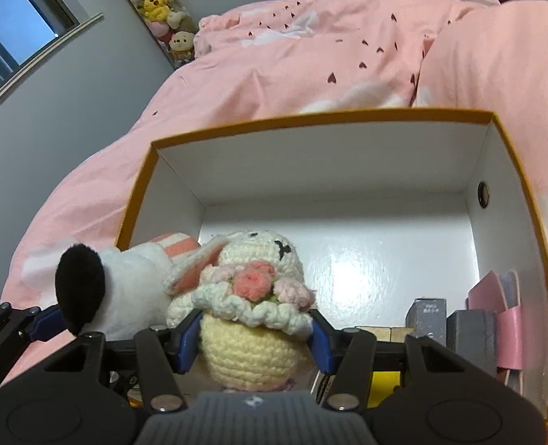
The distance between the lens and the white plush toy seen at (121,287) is fourteen centimetres.
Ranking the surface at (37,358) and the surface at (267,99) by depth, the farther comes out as the surface at (267,99).
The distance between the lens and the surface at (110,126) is one hundred thirty-four centimetres.
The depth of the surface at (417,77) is thirty-two centimetres.
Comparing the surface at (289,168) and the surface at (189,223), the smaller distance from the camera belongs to the surface at (289,168).
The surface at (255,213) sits thirty-two centimetres from the camera.
